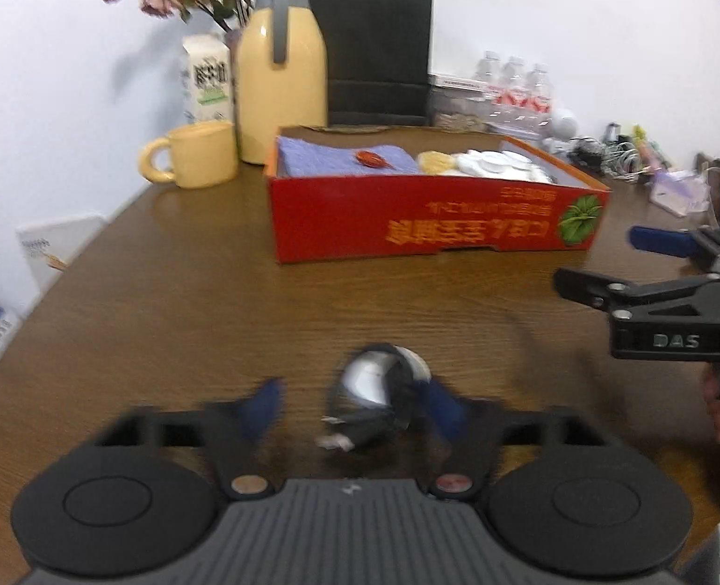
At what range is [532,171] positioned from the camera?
1.033ft

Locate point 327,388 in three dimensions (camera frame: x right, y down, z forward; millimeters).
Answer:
(-17, 50, 176)

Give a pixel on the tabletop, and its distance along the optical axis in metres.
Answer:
(168, 312), 0.219 metres

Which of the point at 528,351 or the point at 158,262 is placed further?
the point at 158,262

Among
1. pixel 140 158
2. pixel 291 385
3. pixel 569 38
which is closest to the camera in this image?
pixel 291 385

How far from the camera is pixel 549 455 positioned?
0.062 meters

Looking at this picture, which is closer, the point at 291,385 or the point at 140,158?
the point at 291,385

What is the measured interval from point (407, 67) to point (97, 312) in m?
0.601

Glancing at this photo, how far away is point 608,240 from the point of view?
1.148 ft

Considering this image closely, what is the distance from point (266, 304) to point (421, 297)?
0.107m

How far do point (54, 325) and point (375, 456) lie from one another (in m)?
0.259

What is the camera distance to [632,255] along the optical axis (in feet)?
1.065

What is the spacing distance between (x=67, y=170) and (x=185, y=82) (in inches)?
20.46

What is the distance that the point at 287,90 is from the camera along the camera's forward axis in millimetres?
426

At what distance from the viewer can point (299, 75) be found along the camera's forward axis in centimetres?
42.1

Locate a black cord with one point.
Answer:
[378,391]

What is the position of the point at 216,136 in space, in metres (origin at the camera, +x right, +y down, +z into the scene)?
(-0.186, -0.204, 0.396)

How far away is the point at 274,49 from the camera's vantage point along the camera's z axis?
14.53 inches

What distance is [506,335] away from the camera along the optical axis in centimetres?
21.2
